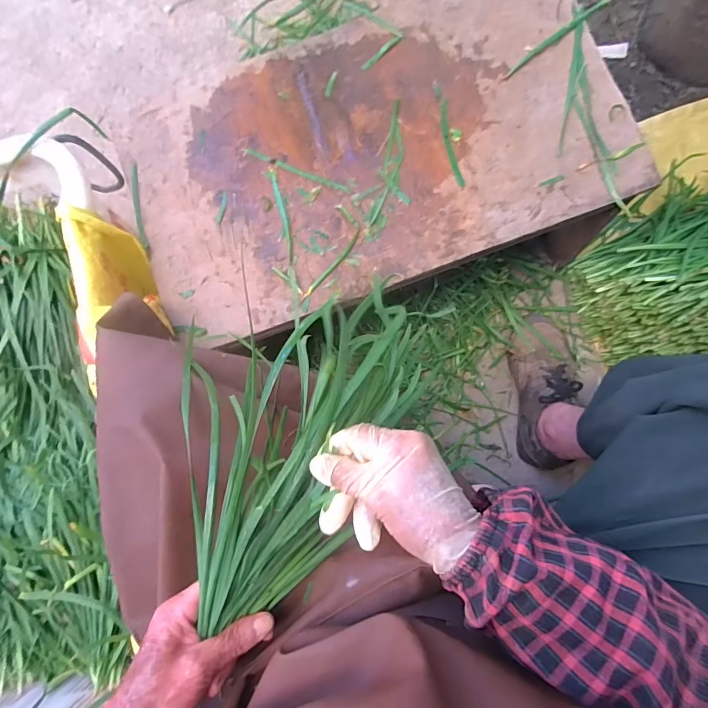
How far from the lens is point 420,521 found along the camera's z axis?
26.6cm

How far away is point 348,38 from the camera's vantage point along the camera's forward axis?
0.568m

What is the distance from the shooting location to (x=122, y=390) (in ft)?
1.224

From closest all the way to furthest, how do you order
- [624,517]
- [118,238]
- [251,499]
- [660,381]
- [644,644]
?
[644,644] < [251,499] < [624,517] < [660,381] < [118,238]

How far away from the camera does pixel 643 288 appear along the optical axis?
635 millimetres

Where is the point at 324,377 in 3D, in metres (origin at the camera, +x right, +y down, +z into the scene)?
(-0.024, 0.020, 0.342)

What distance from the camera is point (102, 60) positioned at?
929 mm

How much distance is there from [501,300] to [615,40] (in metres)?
0.582

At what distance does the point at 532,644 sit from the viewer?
0.252 metres

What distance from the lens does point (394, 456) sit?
283 mm

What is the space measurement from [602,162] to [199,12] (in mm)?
893

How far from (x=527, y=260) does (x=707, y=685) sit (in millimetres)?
672

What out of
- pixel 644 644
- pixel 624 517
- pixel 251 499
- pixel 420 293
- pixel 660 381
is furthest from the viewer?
pixel 420 293

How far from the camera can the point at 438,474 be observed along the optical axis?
278 millimetres

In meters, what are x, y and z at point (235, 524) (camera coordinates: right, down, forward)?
(-0.090, 0.131, 0.312)

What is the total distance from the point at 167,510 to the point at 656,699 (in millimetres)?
355

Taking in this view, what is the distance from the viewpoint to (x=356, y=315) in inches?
14.24

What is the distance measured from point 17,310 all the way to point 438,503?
23.04 inches

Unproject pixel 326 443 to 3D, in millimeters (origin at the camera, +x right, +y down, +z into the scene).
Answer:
(-21, 70, 318)

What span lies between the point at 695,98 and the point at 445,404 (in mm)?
739

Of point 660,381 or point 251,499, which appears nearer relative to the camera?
point 251,499

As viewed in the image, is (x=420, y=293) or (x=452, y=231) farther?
(x=420, y=293)

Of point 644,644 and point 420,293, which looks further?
point 420,293
